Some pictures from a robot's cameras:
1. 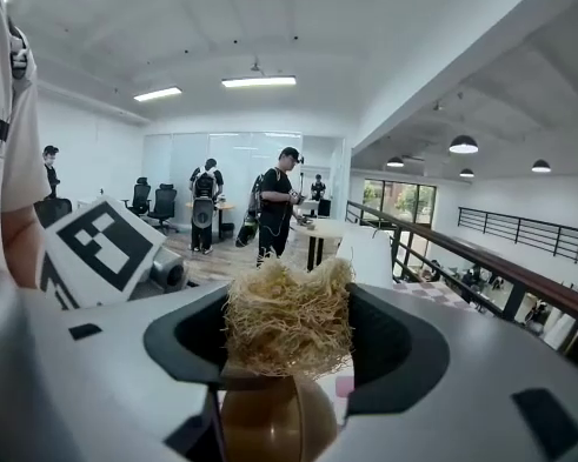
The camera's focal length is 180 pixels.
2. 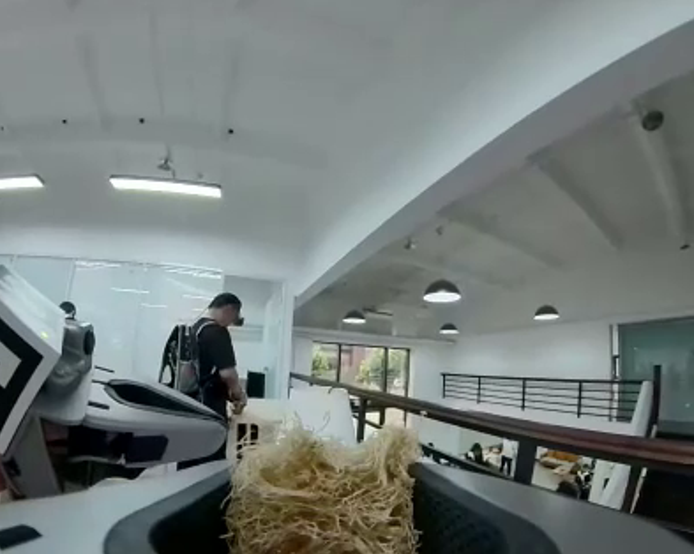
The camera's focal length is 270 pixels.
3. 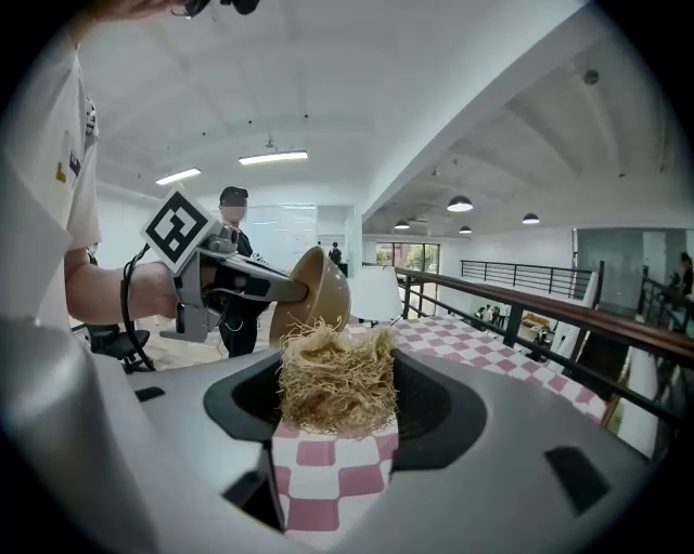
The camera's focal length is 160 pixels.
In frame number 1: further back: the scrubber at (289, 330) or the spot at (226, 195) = The spot at (226, 195).
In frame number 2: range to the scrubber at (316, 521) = 0.07 m.
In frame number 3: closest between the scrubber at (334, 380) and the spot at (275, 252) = The scrubber at (334, 380).
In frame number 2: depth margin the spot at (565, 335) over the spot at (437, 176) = 3.32 m.
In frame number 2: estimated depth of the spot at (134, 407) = 0.13 m.
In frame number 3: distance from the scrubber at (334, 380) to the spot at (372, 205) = 3.27 m.
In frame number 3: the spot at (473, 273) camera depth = 5.90 m.
